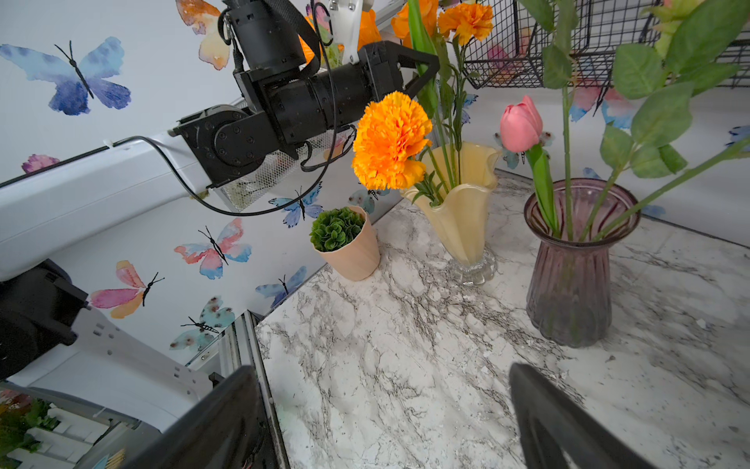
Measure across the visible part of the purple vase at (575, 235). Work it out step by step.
True size ≈ 21.9 cm
Endpoints: (547, 338), (592, 179)
Size in the image = √((592 − 547)² + (338 − 179)²) = 165 px
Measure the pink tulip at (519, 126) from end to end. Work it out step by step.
True size ≈ 4.1 cm
Endpoints: (509, 105), (530, 147)
Size in the image = √((530 − 509)² + (147 − 105)²) = 47 px
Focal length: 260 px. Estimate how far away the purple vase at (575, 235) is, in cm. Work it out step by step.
Depth = focal length × true size / size in the image = 260 × 21.9 / 165 = 34.5 cm
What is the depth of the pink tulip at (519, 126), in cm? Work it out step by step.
Depth = focal length × true size / size in the image = 260 × 4.1 / 47 = 22.7 cm
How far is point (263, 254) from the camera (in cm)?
68.1
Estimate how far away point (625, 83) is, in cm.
25.3
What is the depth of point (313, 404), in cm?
47.1
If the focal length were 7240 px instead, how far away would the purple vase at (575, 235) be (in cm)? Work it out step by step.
Depth = focal length × true size / size in the image = 7240 × 21.9 / 165 = 960.9 cm
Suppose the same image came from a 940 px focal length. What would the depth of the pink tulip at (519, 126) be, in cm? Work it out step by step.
Depth = focal length × true size / size in the image = 940 × 4.1 / 47 = 82.0 cm
